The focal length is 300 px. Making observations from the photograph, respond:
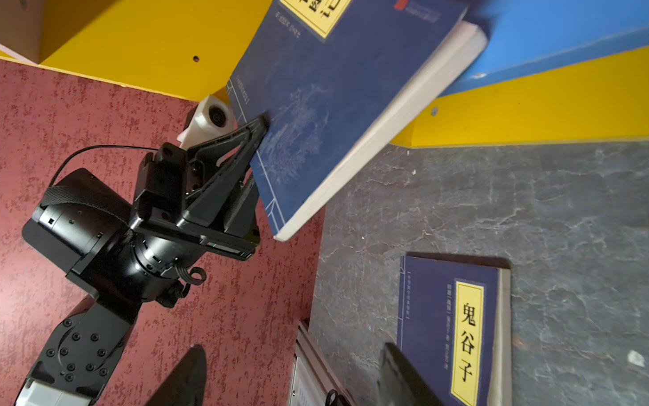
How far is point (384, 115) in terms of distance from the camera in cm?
13.4

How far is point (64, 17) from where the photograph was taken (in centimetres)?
23.0

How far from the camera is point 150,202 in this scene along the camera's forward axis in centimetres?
20.1

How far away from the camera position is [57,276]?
0.489 metres

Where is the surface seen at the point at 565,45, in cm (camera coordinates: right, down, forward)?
(7.8, -4.9, 10.7)

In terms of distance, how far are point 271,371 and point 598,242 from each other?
0.630 meters

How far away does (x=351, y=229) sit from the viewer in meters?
0.515

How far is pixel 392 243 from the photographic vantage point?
413mm

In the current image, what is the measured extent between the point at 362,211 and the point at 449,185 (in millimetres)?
174

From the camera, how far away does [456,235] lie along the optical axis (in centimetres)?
32.1

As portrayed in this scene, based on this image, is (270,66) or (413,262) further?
(413,262)

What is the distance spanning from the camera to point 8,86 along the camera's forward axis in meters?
0.434

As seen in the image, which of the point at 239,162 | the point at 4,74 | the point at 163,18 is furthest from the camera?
the point at 4,74

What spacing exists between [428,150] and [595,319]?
0.207 m

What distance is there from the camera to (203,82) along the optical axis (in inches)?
11.16

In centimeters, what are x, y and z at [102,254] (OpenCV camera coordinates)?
(-19.3, 4.2, 23.9)

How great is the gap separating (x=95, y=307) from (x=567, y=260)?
0.358m

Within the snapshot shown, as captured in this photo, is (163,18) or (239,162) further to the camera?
(163,18)

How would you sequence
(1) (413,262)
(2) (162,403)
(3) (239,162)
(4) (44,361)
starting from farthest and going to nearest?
(1) (413,262) → (4) (44,361) → (3) (239,162) → (2) (162,403)

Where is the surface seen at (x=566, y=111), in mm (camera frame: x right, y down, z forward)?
(170, -62, 234)

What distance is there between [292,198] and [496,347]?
0.209 m

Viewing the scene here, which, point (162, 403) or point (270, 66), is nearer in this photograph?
point (162, 403)

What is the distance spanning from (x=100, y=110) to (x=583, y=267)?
0.668 meters
